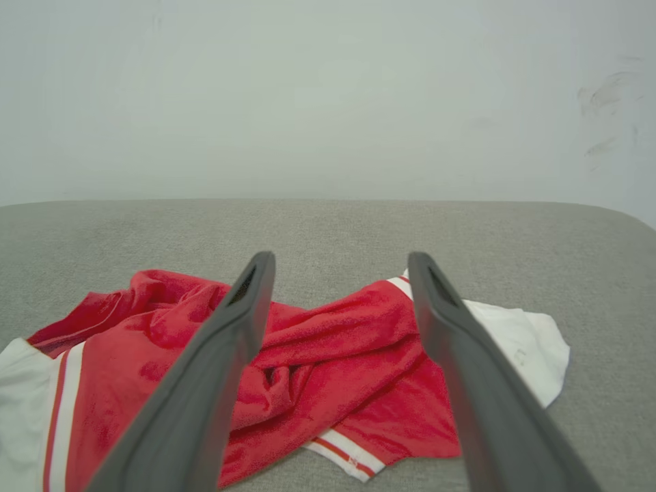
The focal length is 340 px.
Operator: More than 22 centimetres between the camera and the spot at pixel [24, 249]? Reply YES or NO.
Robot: YES
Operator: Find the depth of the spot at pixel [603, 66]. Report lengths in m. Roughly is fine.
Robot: 0.49 metres
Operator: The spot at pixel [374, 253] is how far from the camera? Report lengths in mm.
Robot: 360 millimetres
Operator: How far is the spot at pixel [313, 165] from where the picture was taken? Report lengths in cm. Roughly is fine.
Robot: 65 centimetres
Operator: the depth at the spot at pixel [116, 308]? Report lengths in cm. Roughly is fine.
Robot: 26 centimetres
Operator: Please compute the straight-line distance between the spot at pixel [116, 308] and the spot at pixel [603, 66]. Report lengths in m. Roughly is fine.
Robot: 0.71 metres
